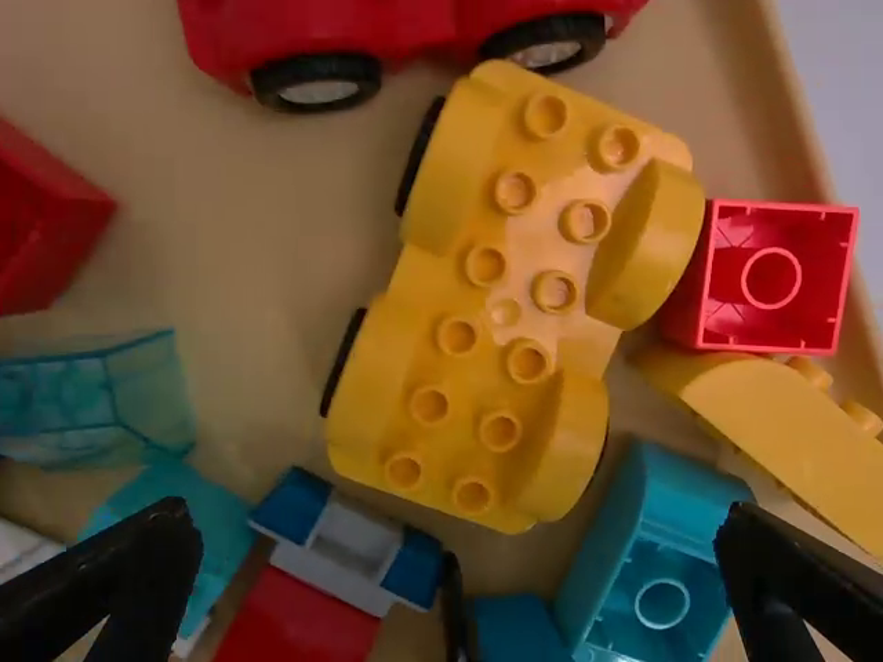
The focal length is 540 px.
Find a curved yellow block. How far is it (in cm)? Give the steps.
Position in the image: (787, 429)
Edge pixels: (755, 462), (826, 373)
Apparent size = √((826 − 755)² + (462 − 373)²) = 114 px
Physical size ≈ 2.4 cm
Depth = focal length × physical size / apparent size = 540 × 2.4 / 114 = 11.4 cm
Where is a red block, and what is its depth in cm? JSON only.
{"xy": [773, 283], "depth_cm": 11.9}
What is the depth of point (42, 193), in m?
0.107
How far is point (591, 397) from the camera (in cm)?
11.4
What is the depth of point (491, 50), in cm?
11.0
